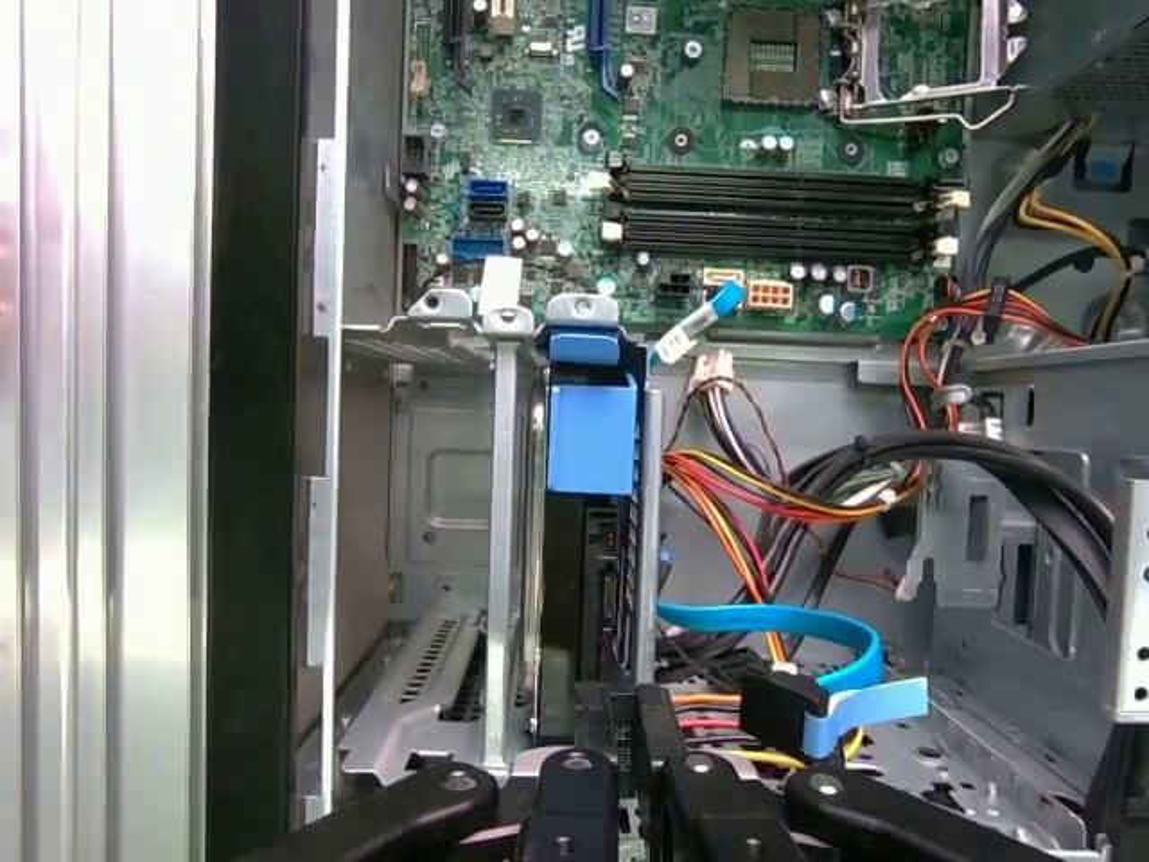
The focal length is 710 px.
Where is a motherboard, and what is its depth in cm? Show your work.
Location: (659, 151)
Opposite edges: (403, 167), (961, 167)
Apparent span = 961 - 403 = 558 px
Physical span ≈ 24.9 cm
Depth = focal length · physical span / apparent span = 710 · 24.9 / 558 = 31.7 cm
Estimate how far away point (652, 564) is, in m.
0.188
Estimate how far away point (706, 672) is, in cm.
27.6
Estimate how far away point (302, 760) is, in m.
0.167
